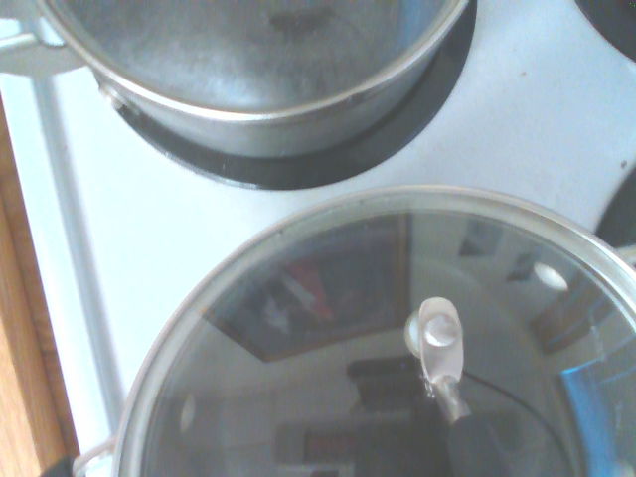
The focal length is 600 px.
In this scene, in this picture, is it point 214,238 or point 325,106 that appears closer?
point 325,106

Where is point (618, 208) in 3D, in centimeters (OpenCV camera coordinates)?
(14.0, -1.2, 28.5)

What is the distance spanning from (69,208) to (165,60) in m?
0.113

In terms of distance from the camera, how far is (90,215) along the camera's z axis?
0.279 m

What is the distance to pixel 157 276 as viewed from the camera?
0.919ft

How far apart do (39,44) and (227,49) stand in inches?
2.93

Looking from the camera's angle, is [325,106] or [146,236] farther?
[146,236]

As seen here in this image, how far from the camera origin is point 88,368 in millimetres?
276

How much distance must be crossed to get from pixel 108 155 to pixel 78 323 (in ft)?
0.256

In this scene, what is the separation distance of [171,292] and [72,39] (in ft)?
0.413

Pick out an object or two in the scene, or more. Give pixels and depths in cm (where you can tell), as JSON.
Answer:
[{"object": "lid", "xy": [397, 349]}, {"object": "smaller pot", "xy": [269, 71], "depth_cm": 19.7}]

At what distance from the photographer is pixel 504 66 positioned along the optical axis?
0.288 m

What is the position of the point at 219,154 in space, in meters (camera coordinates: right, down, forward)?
(-0.046, -0.036, 0.277)

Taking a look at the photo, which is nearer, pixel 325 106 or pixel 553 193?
pixel 325 106

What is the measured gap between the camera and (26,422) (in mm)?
271

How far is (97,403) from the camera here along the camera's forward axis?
10.84 inches

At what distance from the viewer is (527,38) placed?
11.34 inches

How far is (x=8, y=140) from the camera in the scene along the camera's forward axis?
0.907 ft
